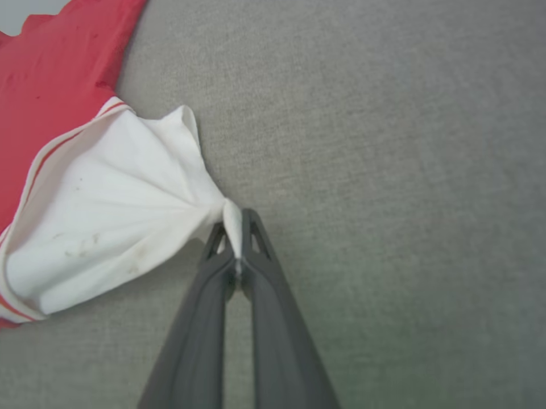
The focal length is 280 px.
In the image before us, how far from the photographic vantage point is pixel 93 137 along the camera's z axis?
0.164 m

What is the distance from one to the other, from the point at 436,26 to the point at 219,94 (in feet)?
0.424

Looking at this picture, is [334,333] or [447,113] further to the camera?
[447,113]

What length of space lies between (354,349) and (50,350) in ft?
0.487

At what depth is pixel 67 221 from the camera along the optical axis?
0.443ft

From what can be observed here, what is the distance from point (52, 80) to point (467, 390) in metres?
0.340

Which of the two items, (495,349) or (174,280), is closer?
(495,349)

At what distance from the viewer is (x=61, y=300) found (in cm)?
12.6

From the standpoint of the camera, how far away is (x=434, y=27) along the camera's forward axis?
16.4 cm

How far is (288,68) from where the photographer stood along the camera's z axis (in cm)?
16.7

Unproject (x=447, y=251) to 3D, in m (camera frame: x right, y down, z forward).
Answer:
(0.069, 0.019, 0.119)

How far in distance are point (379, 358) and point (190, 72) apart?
19.1cm

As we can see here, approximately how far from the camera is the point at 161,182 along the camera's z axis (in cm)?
13.7

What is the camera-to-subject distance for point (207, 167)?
0.149 m

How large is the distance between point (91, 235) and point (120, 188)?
2.9 cm

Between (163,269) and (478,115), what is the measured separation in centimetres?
16.6

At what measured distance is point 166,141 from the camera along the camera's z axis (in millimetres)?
152

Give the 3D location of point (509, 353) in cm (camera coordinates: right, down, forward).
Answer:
(8.2, 5.2, 10.3)

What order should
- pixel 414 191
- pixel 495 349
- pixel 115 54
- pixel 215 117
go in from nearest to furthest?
pixel 495 349
pixel 414 191
pixel 215 117
pixel 115 54

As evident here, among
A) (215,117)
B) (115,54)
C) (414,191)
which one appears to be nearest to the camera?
(414,191)

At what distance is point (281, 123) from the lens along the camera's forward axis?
0.499 feet

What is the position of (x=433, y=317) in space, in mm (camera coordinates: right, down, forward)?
(60, 43, 112)
